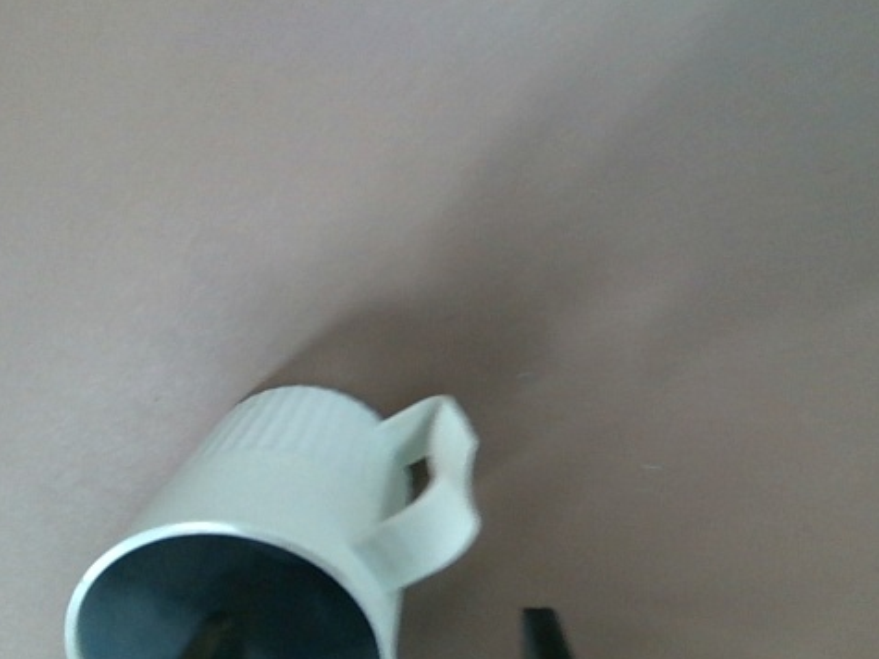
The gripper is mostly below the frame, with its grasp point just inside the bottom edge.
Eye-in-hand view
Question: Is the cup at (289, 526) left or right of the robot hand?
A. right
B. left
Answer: B. left

